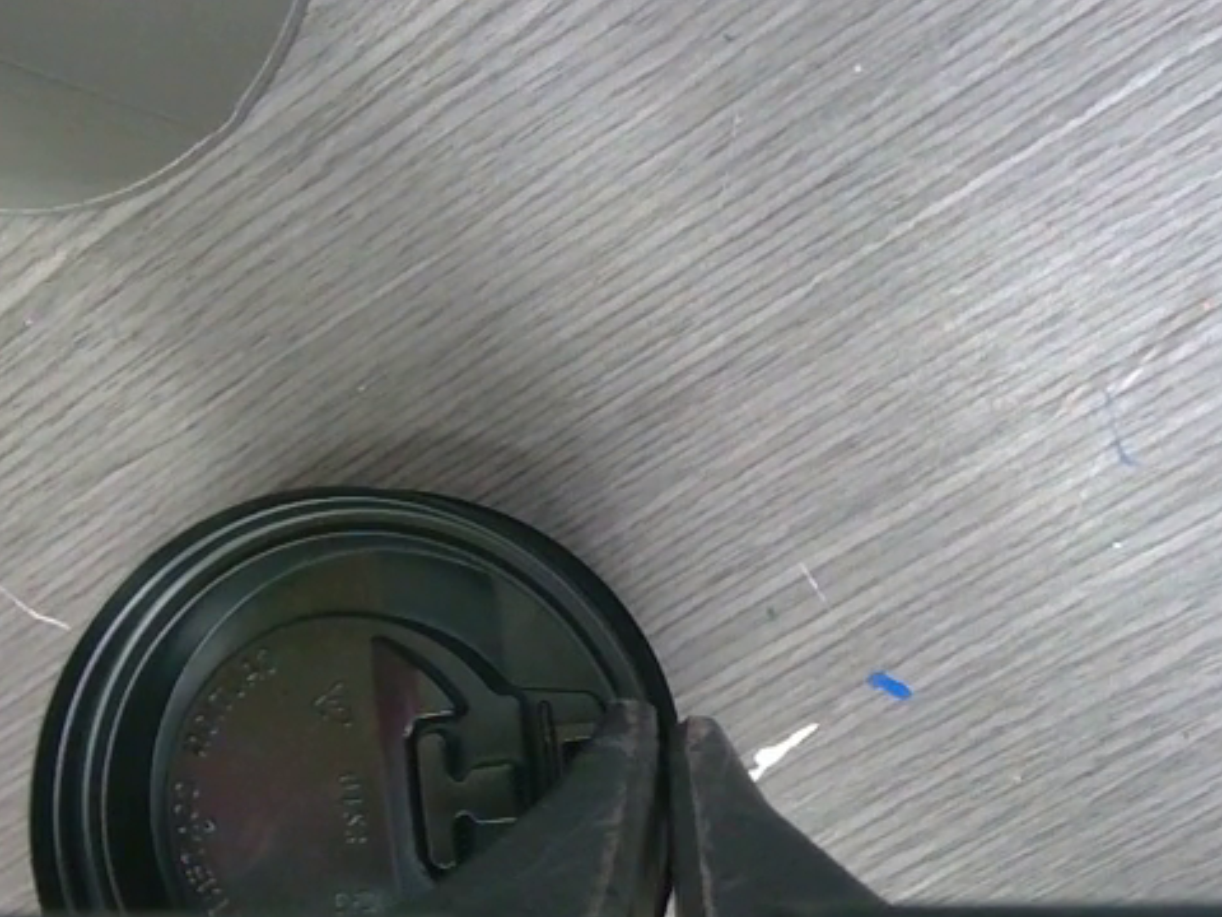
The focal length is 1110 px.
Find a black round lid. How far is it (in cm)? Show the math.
Pixel: (347, 671)
Edge pixels: (52, 705), (668, 695)
Size in the image = sqrt((668 - 52)**2 + (705 - 695)**2) = 616 px
Physical size ~ 8.9 cm
Distance = focal length * physical size / size in the image = 1110 * 8.9 / 616 = 16.0 cm
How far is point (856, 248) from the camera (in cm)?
17.4
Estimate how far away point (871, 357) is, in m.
0.178
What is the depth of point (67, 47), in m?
0.127
